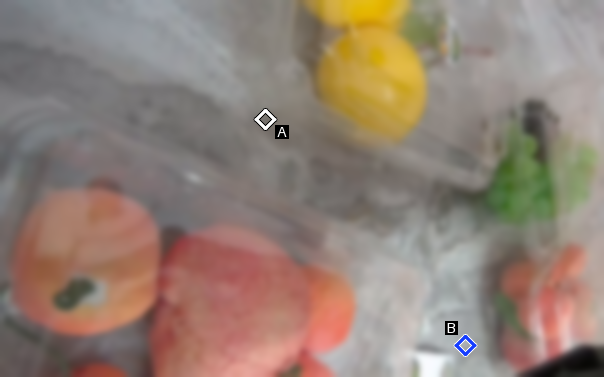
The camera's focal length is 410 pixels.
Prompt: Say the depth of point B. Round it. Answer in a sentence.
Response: Relative to the camera, point B sits at a depth of 33 cm.

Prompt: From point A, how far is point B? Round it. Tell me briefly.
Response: Straight-line distance, point A to point B: 25 cm.

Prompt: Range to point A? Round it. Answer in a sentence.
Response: Relative to the camera, point A sits at a depth of 24 cm.

